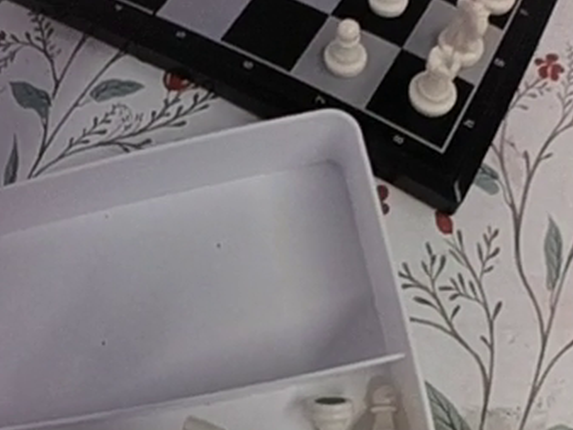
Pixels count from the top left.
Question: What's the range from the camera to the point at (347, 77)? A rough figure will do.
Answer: 21 cm.

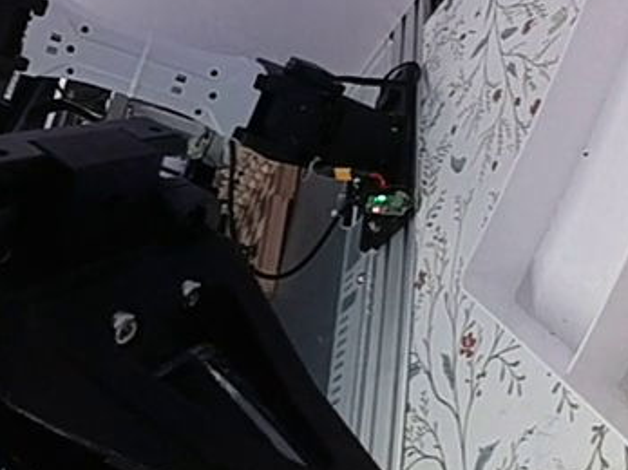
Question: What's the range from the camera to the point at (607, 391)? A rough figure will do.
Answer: 22 cm.

